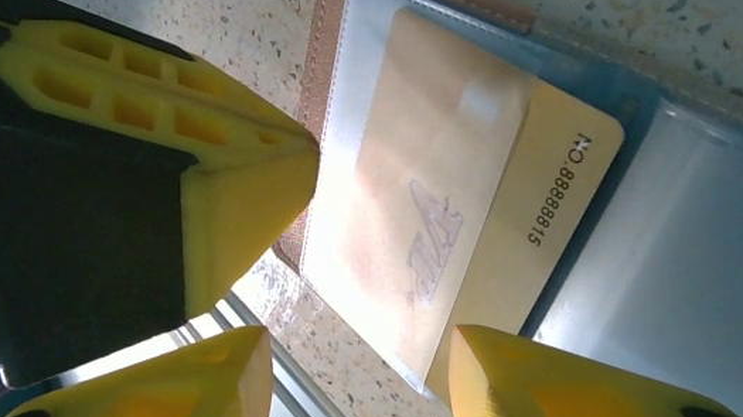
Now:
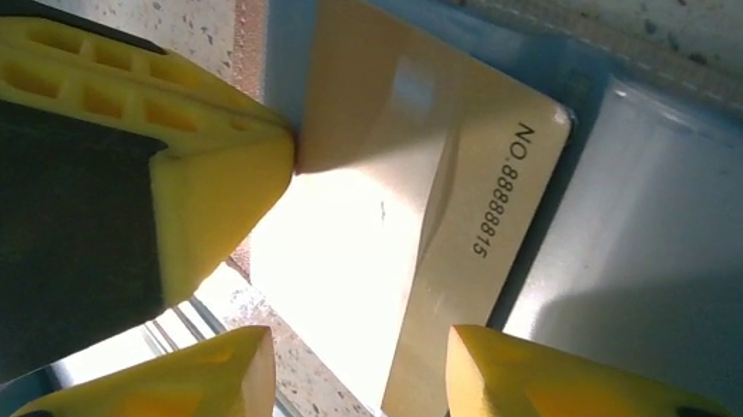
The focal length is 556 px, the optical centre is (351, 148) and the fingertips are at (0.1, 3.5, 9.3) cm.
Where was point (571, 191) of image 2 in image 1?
[620, 192]
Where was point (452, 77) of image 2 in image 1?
[516, 93]
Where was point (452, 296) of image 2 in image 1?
[505, 280]
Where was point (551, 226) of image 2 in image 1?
[600, 221]
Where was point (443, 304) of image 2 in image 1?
[496, 288]
